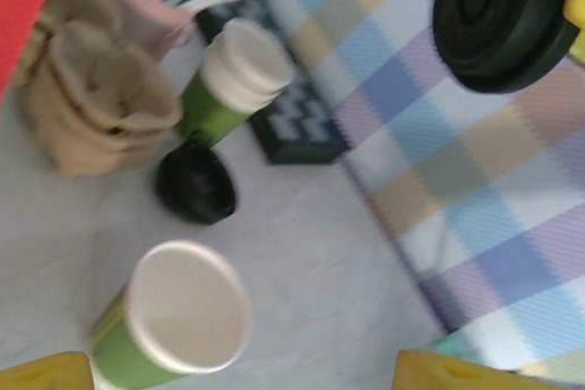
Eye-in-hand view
Query: Does nudging the lid located at <502, 29> toward the left edge of the picture mean closing in on the lidless green cup located at <179, 320> sideways?
Result: yes
Query: Making a two-panel strip of the lid located at <502, 29> and the lidless green cup located at <179, 320> arranged as they are in the photo, which panel goes on the left, the lid located at <502, 29> or the lidless green cup located at <179, 320>?
Result: the lidless green cup
Query: Suppose a haze effect is added that grows stronger toward the top of the picture; which of the lid located at <502, 29> or the lidless green cup located at <179, 320> looks hazier?
Result: the lid
Query: Which has less clearance from the photo's top edge, the lid located at <502, 29> or the lidless green cup located at <179, 320>?
Result: the lid
